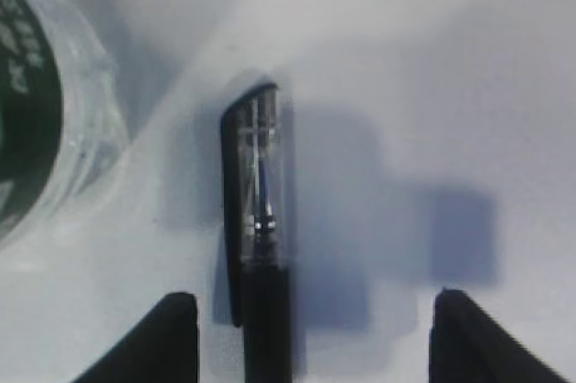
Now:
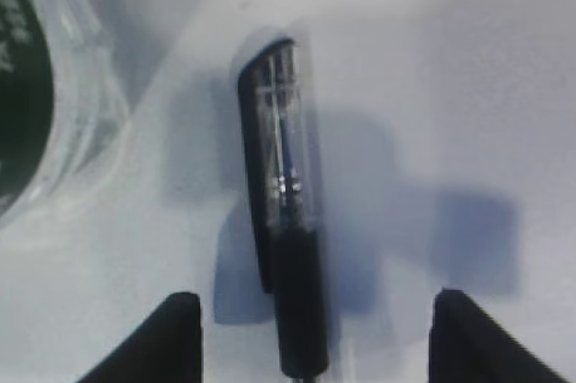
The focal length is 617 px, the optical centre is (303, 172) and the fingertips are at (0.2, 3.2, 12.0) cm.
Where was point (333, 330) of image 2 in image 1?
[299, 365]
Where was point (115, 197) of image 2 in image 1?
[110, 222]
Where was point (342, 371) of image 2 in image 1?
out of view
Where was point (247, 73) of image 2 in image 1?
[231, 112]
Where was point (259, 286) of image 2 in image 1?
[230, 319]
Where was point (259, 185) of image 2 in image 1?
[236, 220]
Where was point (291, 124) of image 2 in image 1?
[269, 165]
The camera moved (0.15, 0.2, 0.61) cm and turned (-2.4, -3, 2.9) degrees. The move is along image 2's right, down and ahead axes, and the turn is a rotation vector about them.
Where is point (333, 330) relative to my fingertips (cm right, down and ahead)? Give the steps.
Match in image 1: (299, 365)
Lens distortion: small
Corrected for the turn = (299, 365) rotated by (2.4, 3, -2.9) degrees = (340, 336)
Shift in x = 340 - 333 = 7 px, too small to triangulate
Depth by eye ≈ 13.0 cm
Right of the camera = (x - centre x) · depth / focal length = (333 - 303) · 13.0 / 617 = 0.6 cm
Down from the camera = (y - centre y) · depth / focal length = (330 - 172) · 13.0 / 617 = 3.3 cm
Offset = (right, down, depth) - fingertips = (0.6, 3.3, 13.0) - (0.2, 3.2, 12.0) = (0.4, 0.1, 1.0) cm
Between the fingers? maybe
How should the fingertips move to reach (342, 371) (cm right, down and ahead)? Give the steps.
Match in image 1: out of view, so can't triangulate
Depth by eye ≈ 13.2 cm
Right of the camera = (x - centre x) · depth / focal length = (342 - 303) · 13.2 / 617 = 0.8 cm
Down from the camera = (y - centre y) · depth / focal length = (371 - 172) · 13.2 / 617 = 4.3 cm
Offset = (right, down, depth) - fingertips = (0.8, 4.3, 13.2) - (0.2, 3.2, 12.0) = (0.6, 1.1, 1.2) cm
Between the fingers? maybe
